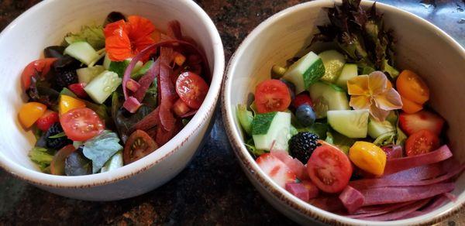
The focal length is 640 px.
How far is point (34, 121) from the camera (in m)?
0.423
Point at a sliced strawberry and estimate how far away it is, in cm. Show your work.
Pixel: (421, 122)
Edge pixels: (399, 121), (443, 123)
Span in pixels = √((443 - 399)² + (123 - 121)²) = 44 px
Real span ≈ 2.9 cm
Depth = focal length · real span / span in pixels = 640 · 2.9 / 44 = 42.2 cm
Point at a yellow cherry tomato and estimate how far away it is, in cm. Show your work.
Pixel: (368, 157)
Edge pixels: (350, 147), (384, 168)
Span in pixels = √((384 - 350)² + (168 - 147)²) = 40 px
Real span ≈ 2.4 cm
Depth = focal length · real span / span in pixels = 640 · 2.4 / 40 = 38.4 cm
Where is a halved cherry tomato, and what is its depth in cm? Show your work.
Pixel: (329, 169)
Edge pixels: (318, 146), (340, 190)
Span in pixels = √((340 - 318)² + (190 - 146)²) = 49 px
Real span ≈ 3.0 cm
Depth = focal length · real span / span in pixels = 640 · 3.0 / 49 = 39.2 cm
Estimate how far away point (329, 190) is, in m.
0.381
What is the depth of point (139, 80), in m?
0.425
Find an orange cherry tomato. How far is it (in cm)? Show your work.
Pixel: (412, 87)
Edge pixels: (399, 74), (426, 101)
Span in pixels = √((426 - 399)² + (101 - 74)²) = 38 px
Real span ≈ 2.5 cm
Depth = focal length · real span / span in pixels = 640 · 2.5 / 38 = 42.1 cm
